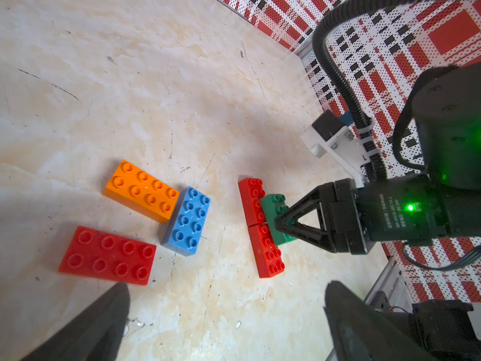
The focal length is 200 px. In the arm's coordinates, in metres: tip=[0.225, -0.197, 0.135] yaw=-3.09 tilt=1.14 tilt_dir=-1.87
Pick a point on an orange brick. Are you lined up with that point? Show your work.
Orange brick: at (141, 190)
Where the gripper would land if lowered straight down: (141, 302)
Gap right in the image ≈ -0.027 m
Gap up in the image ≈ 0.084 m
Image right, in the arm's axes = (cos(yaw), sin(yaw)) = (cos(-3.09), sin(-3.09)) = (-0.999, -0.052)
Image up, in the arm's axes = (-sin(yaw), cos(yaw)) = (0.052, -0.999)
Move = gap right * image right + gap up * image up = -0.027 * (-0.999, -0.052) + 0.084 * (0.052, -0.999) = (0.031, -0.083) m
Goal = tip + move = (0.225, -0.197) + (0.031, -0.083) = (0.256, -0.280) m
Distance to move = sqrt(0.031^2 + (-0.083)^2) = 0.089 m
Lined up (within 0.02 m)? 0.089 >= 0.02, so no
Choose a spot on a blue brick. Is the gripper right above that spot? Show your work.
Blue brick: at (188, 222)
Where the gripper would land if lowered straight down: (141, 302)
Gap right in the image ≈ 0.024 m
Gap up in the image ≈ 0.066 m
Image right, in the arm's axes = (cos(yaw), sin(yaw)) = (cos(-3.09), sin(-3.09)) = (-0.999, -0.052)
Image up, in the arm's axes = (-sin(yaw), cos(yaw)) = (0.052, -0.999)
Move = gap right * image right + gap up * image up = 0.024 * (-0.999, -0.052) + 0.066 * (0.052, -0.999) = (-0.021, -0.067) m
Goal = tip + move = (0.225, -0.197) + (-0.021, -0.067) = (0.204, -0.264) m
Distance to move = sqrt((-0.021)^2 + (-0.067)^2) = 0.070 m
Lined up (within 0.02 m)? 0.070 >= 0.02, so no
